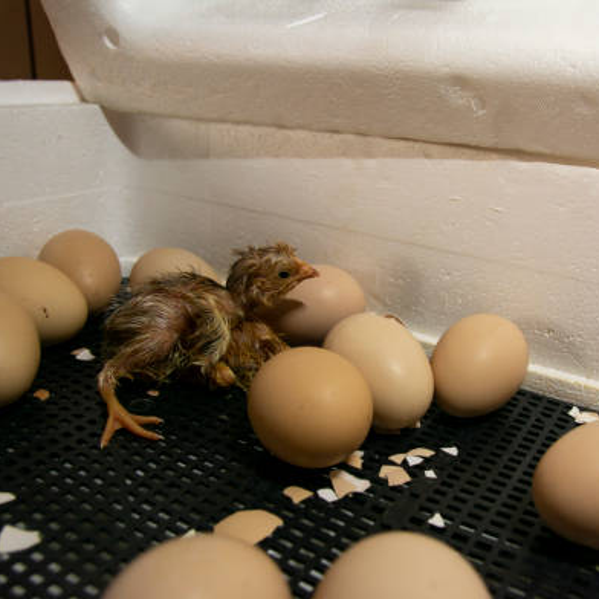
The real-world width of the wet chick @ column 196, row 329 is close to 57mm.
